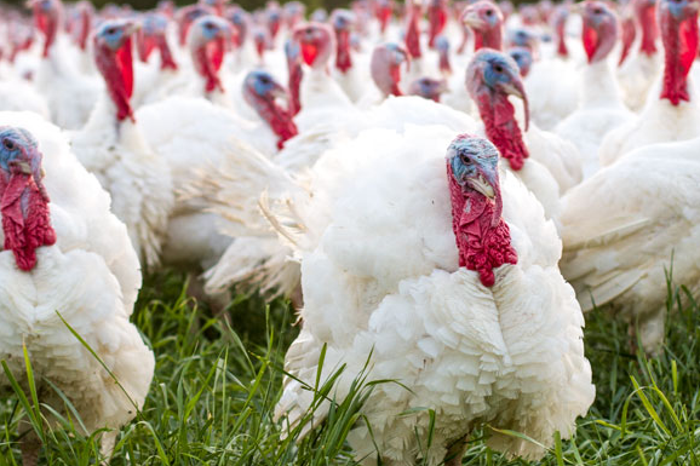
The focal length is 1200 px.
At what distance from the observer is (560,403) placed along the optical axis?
297 cm

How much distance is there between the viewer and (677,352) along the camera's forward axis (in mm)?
4252

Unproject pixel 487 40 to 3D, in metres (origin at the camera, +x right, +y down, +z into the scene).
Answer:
(0.70, -0.98, 6.13)

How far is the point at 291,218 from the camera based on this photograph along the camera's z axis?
3.56 m

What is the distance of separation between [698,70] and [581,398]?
4.70 m

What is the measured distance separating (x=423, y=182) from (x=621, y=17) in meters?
8.43

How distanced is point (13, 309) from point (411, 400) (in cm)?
109

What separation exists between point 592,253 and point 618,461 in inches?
43.2

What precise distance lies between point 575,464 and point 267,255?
194cm

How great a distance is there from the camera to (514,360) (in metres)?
2.80

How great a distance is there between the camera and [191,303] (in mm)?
5545

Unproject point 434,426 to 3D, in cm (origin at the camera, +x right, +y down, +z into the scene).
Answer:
(20, 47, 289)

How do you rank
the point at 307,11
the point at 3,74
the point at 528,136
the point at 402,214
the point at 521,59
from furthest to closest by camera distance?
the point at 307,11 > the point at 3,74 > the point at 521,59 > the point at 528,136 > the point at 402,214

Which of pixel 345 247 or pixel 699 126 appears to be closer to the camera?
pixel 345 247

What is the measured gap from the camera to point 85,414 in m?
3.47

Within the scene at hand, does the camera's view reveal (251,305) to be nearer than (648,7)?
Yes

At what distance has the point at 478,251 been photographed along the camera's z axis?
2.82m

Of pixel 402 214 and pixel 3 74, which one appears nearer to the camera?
pixel 402 214

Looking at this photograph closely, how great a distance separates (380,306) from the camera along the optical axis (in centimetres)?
290

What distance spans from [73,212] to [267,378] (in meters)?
0.91

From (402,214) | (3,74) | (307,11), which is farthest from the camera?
(307,11)

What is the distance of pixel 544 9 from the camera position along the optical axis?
16601 millimetres

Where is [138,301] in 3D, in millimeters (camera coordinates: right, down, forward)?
(-942, 309, 5381)
